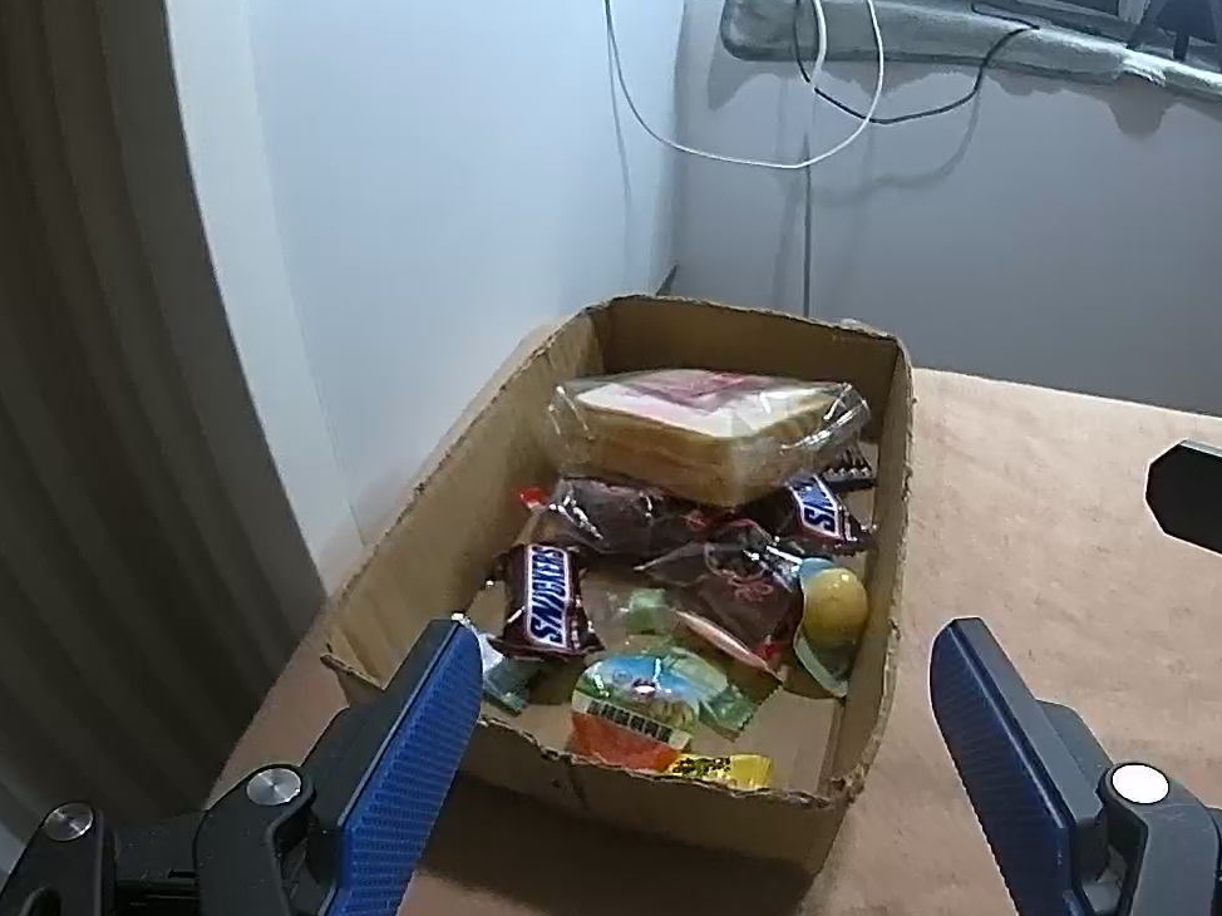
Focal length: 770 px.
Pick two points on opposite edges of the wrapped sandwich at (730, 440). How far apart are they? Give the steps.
True size: about 12.9 cm
Opposite edges: (545, 423), (843, 451)
Size in the image = sqrt((843 - 545)^2 + (451 - 423)^2) = 299 px
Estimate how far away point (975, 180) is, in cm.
75.7
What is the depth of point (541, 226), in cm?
48.9
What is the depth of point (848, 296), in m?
0.866
